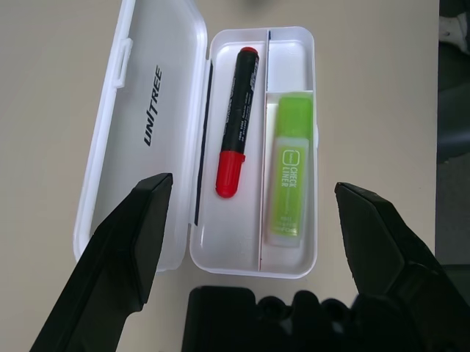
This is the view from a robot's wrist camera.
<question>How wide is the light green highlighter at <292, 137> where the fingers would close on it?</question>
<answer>~2.5 cm.</answer>
